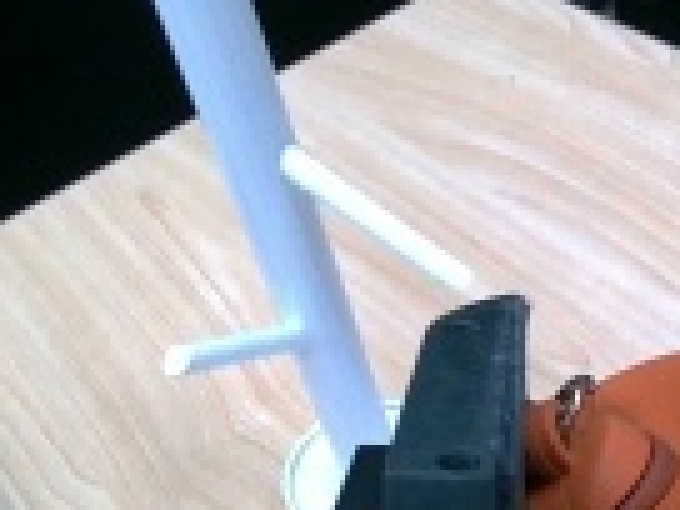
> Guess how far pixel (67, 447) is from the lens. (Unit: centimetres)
Estimated at 42 centimetres.
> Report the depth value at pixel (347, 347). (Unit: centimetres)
About 31 centimetres from the camera.
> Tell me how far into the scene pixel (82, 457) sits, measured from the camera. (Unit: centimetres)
Its depth is about 41 centimetres.
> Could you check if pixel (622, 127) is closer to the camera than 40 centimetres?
no
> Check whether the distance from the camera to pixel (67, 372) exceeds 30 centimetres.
yes
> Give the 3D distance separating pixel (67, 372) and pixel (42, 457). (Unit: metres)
They're about 0.04 metres apart.
